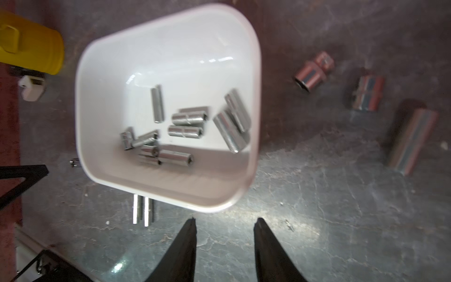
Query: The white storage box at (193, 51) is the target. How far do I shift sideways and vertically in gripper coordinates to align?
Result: Aligning the claw with the white storage box at (193, 51) in the tool frame takes 3.6 cm to the left and 9.1 cm up.
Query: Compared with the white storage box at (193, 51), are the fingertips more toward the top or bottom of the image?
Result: The fingertips are closer to the bottom edge than the white storage box at (193, 51).
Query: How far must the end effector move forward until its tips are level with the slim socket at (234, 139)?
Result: 9.6 cm in the pointing direction.
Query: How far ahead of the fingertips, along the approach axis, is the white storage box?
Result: Something like 14.8 cm.
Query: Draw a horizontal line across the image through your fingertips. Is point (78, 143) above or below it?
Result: In the image, point (78, 143) is above the fingertips.
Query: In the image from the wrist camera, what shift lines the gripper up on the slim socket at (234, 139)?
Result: Jog 1.1 cm to the right and 0.8 cm up.
